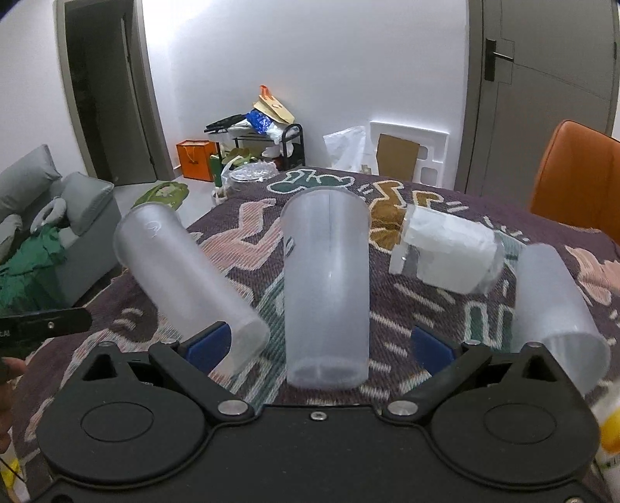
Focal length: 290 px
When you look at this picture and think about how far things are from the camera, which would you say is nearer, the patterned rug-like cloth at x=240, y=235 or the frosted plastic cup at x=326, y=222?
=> frosted plastic cup
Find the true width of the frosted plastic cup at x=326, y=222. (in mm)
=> 60
